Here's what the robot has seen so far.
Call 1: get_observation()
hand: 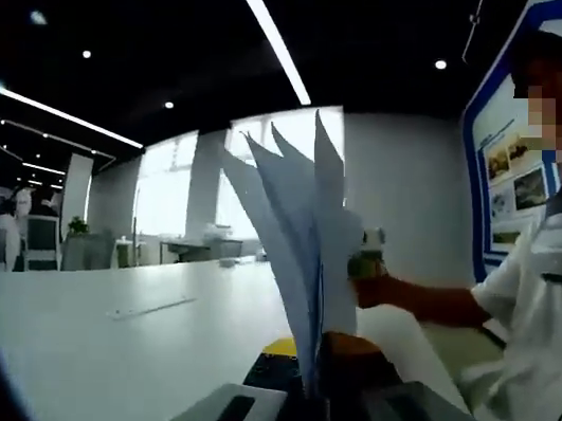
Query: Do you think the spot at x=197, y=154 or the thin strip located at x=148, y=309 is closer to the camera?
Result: the thin strip located at x=148, y=309
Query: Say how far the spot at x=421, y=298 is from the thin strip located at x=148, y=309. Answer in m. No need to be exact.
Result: 0.6 m
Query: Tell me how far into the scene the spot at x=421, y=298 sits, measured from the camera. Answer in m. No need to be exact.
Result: 0.4 m
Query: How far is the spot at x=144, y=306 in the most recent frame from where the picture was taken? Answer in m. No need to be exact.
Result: 0.4 m
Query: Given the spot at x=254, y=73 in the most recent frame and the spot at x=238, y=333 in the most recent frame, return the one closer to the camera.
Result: the spot at x=238, y=333 in the most recent frame
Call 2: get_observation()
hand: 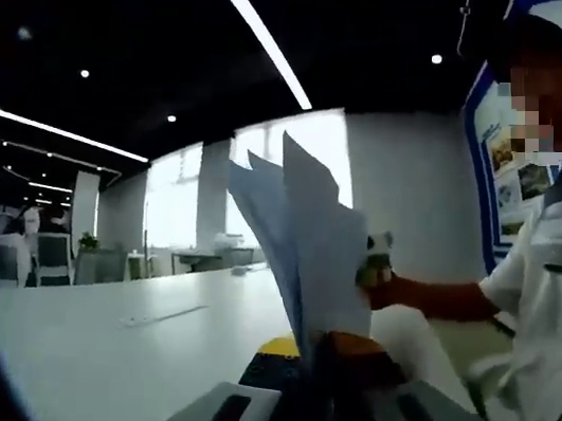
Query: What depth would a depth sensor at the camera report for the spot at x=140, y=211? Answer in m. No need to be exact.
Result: 4.3 m
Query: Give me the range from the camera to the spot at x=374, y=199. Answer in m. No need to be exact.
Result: 2.4 m
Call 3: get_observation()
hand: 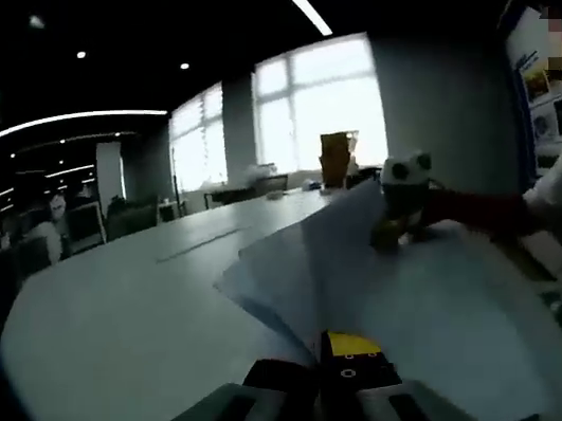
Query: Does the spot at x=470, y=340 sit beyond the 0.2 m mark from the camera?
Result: no
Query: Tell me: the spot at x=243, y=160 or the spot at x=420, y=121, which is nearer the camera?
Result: the spot at x=420, y=121
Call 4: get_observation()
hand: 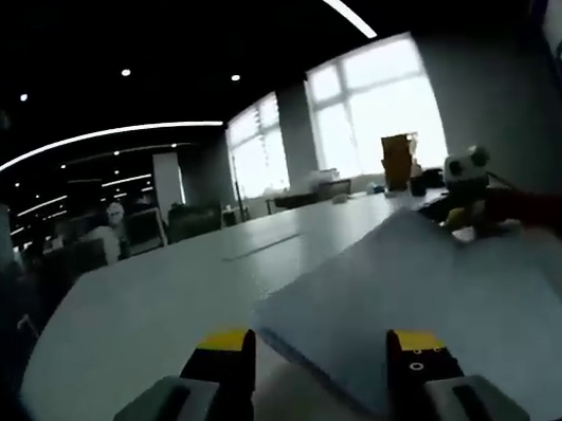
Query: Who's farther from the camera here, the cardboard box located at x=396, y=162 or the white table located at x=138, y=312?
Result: the cardboard box
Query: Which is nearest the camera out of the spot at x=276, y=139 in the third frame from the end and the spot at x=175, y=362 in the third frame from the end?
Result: the spot at x=175, y=362 in the third frame from the end
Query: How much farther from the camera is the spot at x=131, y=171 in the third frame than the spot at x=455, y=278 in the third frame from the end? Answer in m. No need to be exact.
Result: 4.0 m
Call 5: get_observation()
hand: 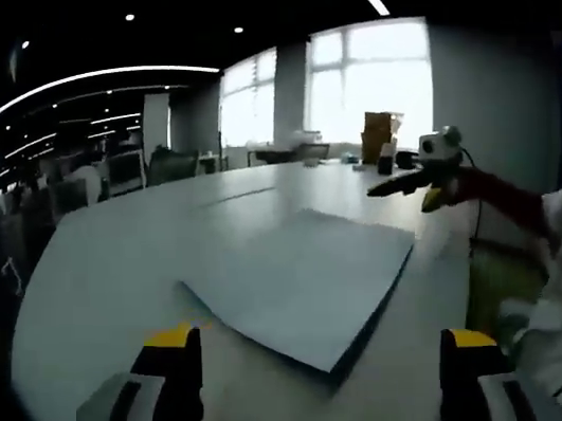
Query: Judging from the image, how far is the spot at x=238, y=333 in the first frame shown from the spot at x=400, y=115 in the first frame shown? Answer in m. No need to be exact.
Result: 3.0 m
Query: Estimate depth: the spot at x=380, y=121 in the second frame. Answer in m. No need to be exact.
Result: 2.5 m
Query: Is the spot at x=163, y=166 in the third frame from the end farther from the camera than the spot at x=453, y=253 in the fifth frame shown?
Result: yes
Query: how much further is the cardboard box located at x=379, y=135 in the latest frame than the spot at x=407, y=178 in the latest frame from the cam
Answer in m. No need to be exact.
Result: 1.2 m
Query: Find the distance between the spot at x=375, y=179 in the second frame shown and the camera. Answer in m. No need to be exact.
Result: 2.4 m
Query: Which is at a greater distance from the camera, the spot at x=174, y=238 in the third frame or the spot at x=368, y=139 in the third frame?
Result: the spot at x=368, y=139 in the third frame
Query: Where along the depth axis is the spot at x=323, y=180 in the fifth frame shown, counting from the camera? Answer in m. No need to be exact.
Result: 0.9 m
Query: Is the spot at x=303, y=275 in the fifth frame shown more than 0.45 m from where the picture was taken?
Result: no
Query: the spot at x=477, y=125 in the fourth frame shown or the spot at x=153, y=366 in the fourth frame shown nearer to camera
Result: the spot at x=153, y=366 in the fourth frame shown
